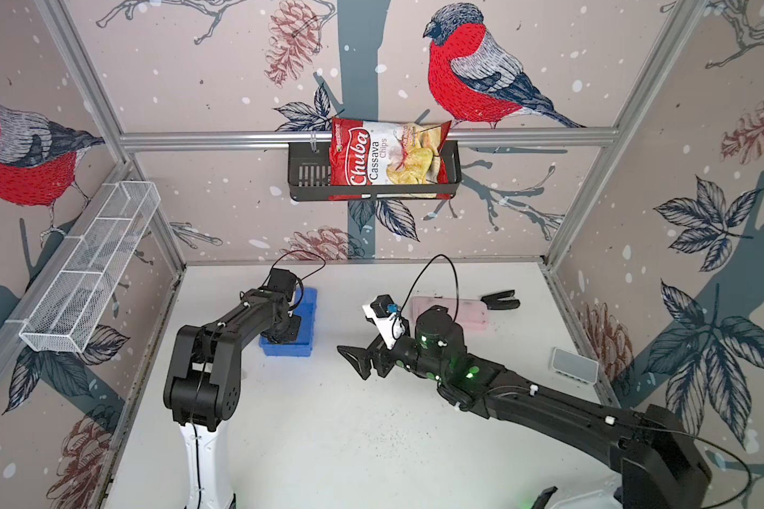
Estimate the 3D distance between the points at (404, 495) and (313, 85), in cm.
91.4
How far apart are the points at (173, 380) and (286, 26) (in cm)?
72.8
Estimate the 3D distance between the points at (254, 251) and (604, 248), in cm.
98.4
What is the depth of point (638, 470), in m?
0.41
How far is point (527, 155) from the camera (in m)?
1.00
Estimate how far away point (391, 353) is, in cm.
68.8
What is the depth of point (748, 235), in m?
0.65
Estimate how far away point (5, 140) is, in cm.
65.9
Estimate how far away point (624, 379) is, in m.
0.96
